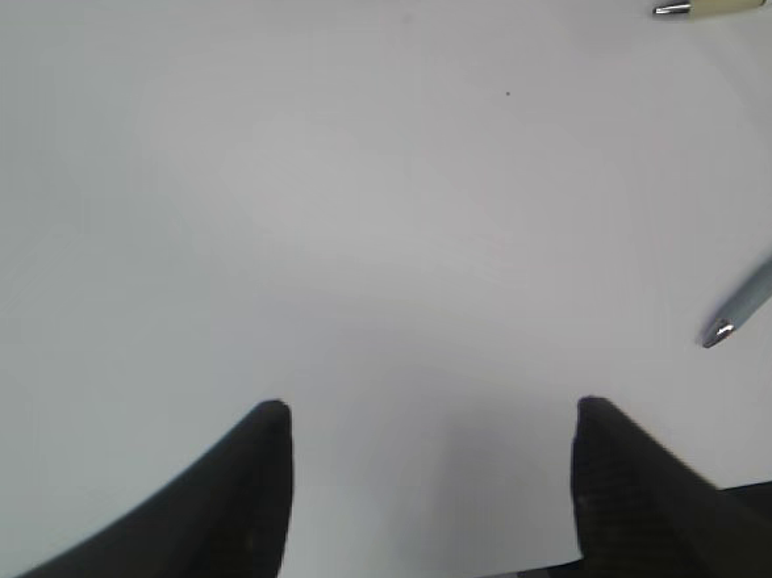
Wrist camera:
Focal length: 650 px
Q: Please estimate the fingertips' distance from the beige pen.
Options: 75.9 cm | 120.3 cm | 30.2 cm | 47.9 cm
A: 30.2 cm
